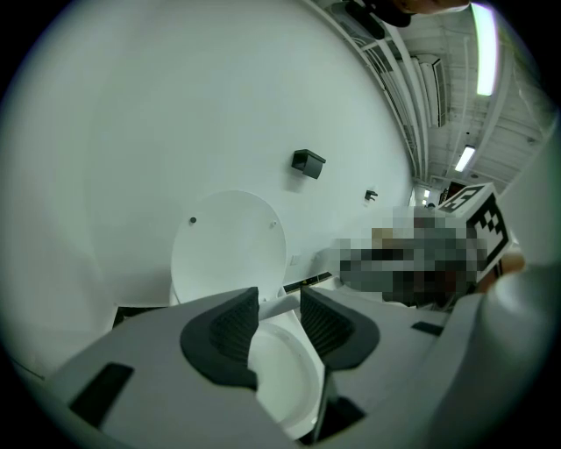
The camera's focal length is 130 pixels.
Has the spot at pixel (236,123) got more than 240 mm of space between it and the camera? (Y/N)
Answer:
Y
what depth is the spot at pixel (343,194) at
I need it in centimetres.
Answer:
About 110.2 cm from the camera.
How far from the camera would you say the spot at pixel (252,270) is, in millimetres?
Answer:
It's roughly 436 mm from the lens.
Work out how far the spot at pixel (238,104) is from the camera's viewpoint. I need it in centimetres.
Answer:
Estimated at 47.6 cm.
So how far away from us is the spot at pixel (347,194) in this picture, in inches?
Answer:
About 44.9 in.
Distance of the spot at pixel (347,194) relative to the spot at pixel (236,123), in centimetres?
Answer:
Approximately 106.4 cm.
